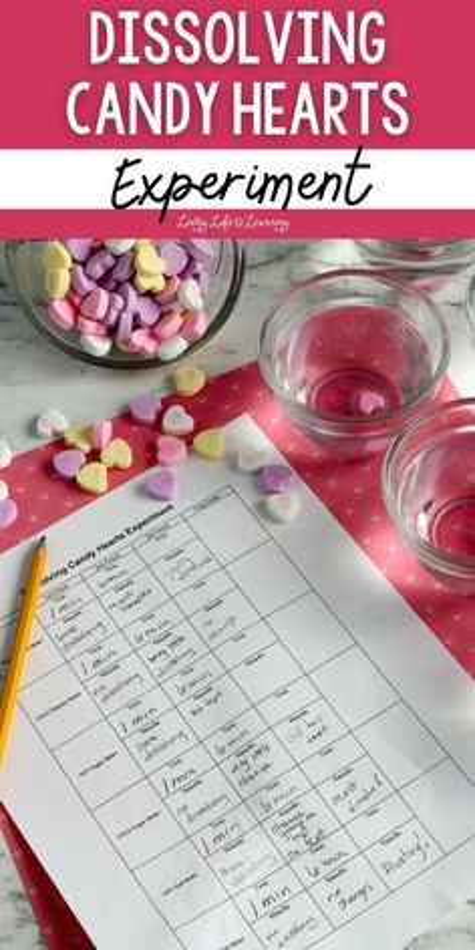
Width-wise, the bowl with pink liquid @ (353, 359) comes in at 0.1 m.
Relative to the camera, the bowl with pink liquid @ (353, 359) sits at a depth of 1.4 m.
